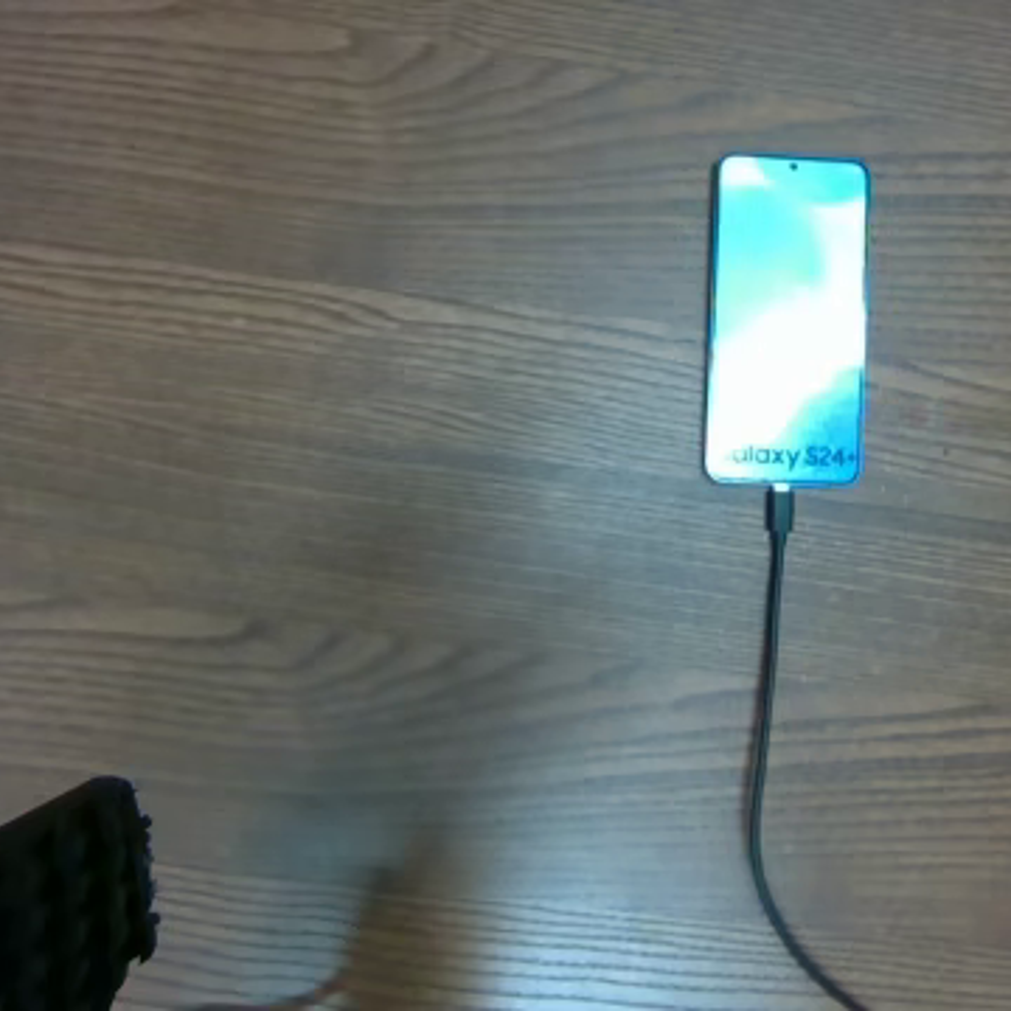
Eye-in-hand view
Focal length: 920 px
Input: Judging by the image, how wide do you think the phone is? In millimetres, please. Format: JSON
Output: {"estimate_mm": 76}
